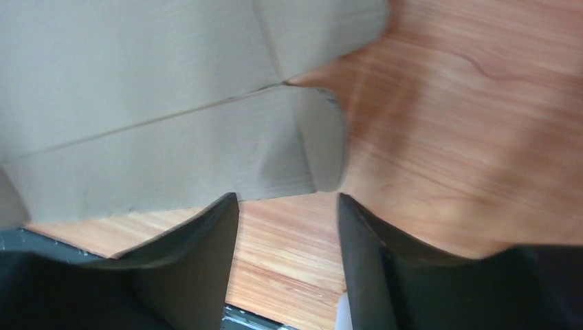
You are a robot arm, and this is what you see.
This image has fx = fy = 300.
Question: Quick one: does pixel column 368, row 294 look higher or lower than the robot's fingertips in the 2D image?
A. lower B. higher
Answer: A

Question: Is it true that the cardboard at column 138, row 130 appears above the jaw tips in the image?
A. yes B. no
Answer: A

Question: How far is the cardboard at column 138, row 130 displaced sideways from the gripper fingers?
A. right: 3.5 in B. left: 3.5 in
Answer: B

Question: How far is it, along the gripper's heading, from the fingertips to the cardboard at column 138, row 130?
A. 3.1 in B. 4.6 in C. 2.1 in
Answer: C

